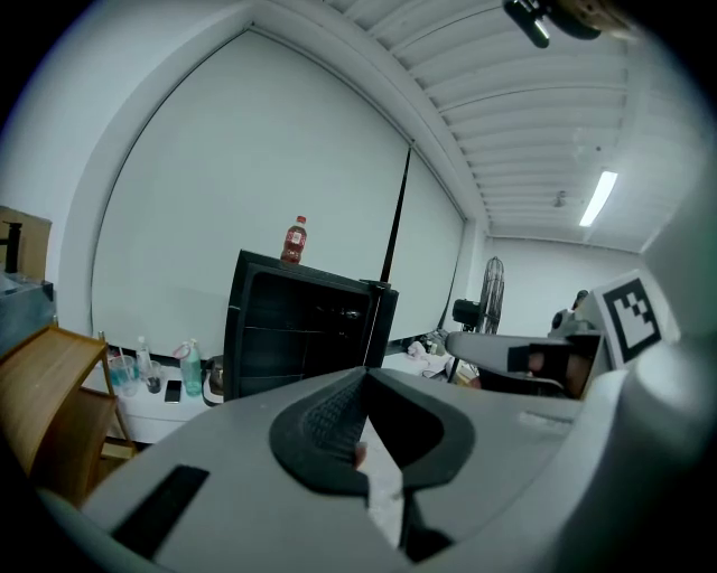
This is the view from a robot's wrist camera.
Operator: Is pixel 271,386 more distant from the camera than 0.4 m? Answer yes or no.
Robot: yes
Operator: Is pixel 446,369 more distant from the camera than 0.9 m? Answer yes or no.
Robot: yes
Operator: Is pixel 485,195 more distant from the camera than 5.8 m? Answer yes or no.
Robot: no
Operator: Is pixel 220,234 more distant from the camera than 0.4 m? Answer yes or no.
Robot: yes
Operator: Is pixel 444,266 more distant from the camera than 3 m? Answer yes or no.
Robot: no
